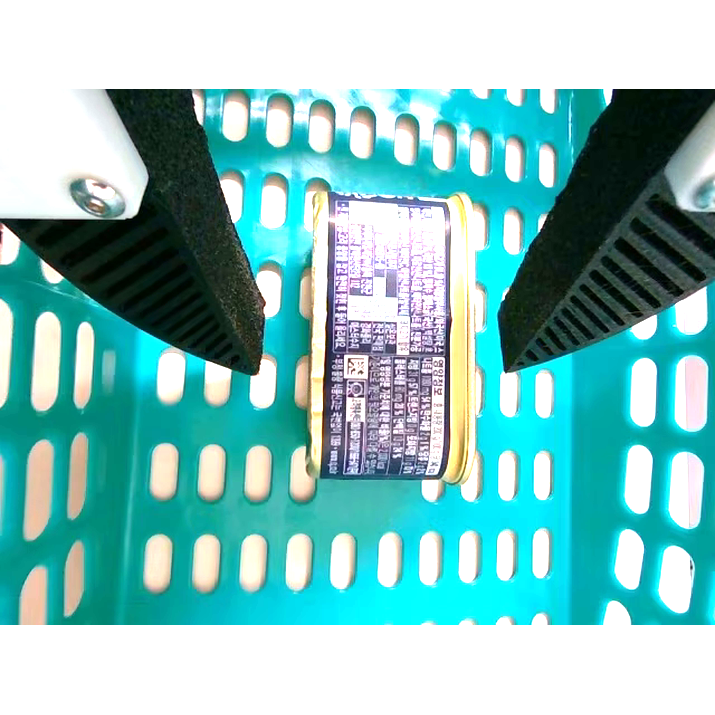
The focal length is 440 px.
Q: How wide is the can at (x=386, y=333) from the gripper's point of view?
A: Around 5.0 cm.
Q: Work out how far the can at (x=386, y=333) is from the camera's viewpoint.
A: Around 13.1 cm.
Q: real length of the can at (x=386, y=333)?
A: Around 8.8 cm.
